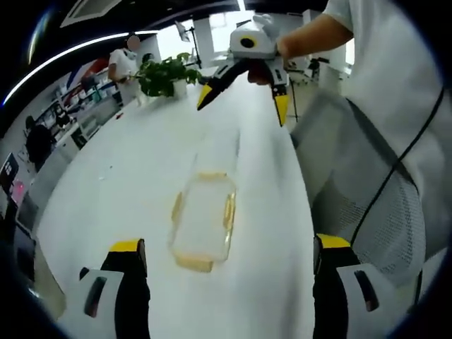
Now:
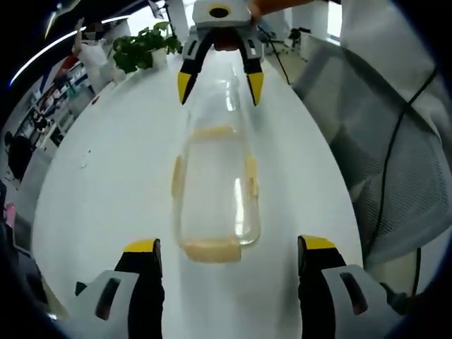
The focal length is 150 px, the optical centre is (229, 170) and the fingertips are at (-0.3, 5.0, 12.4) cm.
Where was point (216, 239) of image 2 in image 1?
[198, 255]
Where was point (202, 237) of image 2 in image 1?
[188, 252]
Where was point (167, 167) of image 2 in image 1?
[171, 196]
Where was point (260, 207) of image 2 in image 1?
[233, 238]
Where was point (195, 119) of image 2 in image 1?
[200, 160]
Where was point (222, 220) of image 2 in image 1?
[204, 242]
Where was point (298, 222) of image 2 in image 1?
[266, 253]
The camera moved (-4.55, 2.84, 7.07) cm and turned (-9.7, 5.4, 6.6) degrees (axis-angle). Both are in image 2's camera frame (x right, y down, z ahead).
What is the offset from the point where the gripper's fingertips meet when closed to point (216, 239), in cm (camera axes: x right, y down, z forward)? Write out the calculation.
Match in image 1: (198, 255)
Lens distortion: too large to triangulate
Estimated depth ~ 16.5 cm
Right of the camera ~ -1.5 cm
Down from the camera ~ 8.2 cm
Offset = (right, down, depth) - fingertips = (-1.5, 8.2, 16.5) - (-0.3, 5.0, 12.4) = (-1.2, 3.2, 4.1) cm
Between the fingers? no
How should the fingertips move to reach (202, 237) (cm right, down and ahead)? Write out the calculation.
Match in image 1: (188, 252)
Lens distortion: too large to triangulate
Estimated depth ~ 16.8 cm
Right of the camera ~ -3.3 cm
Down from the camera ~ 8.2 cm
Offset = (right, down, depth) - fingertips = (-3.3, 8.2, 16.8) - (-0.3, 5.0, 12.4) = (-3.0, 3.2, 4.4) cm
Between the fingers? no
